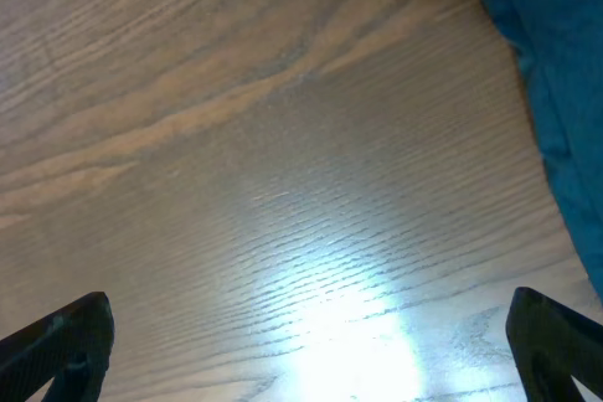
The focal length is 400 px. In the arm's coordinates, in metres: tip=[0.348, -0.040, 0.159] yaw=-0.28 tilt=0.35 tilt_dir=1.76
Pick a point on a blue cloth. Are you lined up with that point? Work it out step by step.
Blue cloth: pixel (598, 15)
Going straight down, the gripper lands at: (350, 200)
Offset right in the picture ≈ 0.131 m
Offset up in the picture ≈ 0.108 m
Picture right, in the arm's axes = (cos(yaw), sin(yaw)) = (cos(-0.28), sin(-0.28)) = (0.961, -0.276)
Picture up, in the arm's axes = (-sin(yaw), cos(yaw)) = (0.276, 0.961)
Move = offset right × picture right + offset up × picture up = 0.131 × (0.961, -0.276) + 0.108 × (0.276, 0.961) = (0.156, 0.068) m
Goal = tip + move = (0.348, -0.040) + (0.156, 0.068) = (0.504, 0.028) m
Distance to move = √(0.156² + 0.068²) = 0.170 m
Lined up (within 0.02 m)? 0.170 ≥ 0.02, so no
